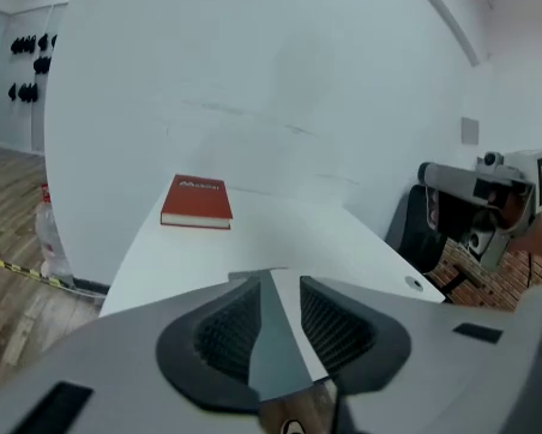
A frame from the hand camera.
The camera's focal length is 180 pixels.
**From the camera, how far is the surface at 185,119?**
The surface at 185,119 sits about 20.0 in away.

**Checking: how far is the surface at 326,267 from the grey cover @ 275,336?**
About 8.8 in apart.

**Is the grey cover @ 275,336 out past 20 in from the camera?**
No.

**What is the distance between the camera and the surface at 212,180?**
About 24.0 in.

